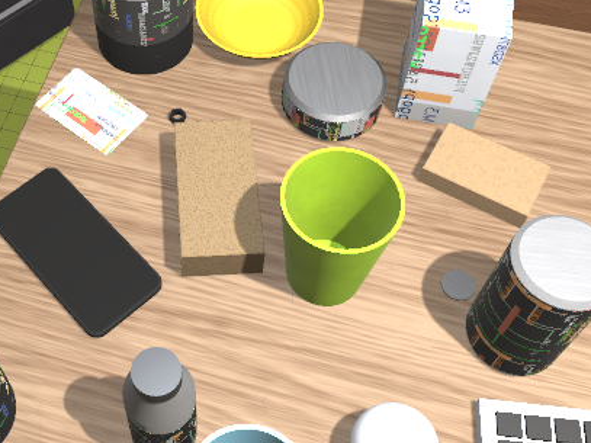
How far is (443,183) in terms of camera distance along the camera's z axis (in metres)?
0.732

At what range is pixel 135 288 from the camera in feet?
2.188

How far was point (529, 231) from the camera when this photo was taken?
0.588 m

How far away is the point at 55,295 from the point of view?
2.162 ft

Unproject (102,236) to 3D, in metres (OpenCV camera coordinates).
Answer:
(-0.150, 0.012, 0.686)

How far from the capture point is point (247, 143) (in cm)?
70.9

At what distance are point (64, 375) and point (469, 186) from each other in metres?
0.342

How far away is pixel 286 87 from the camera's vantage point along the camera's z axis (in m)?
0.742

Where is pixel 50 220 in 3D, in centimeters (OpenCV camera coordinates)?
(-19.3, 0.0, 68.8)

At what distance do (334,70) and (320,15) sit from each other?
0.226 ft

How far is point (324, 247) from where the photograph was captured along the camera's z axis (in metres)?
0.583

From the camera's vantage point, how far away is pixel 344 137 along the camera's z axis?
75.0 centimetres

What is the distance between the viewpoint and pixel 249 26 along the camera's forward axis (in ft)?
2.652

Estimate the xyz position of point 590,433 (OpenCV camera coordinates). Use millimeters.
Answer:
(192, 140, 638)
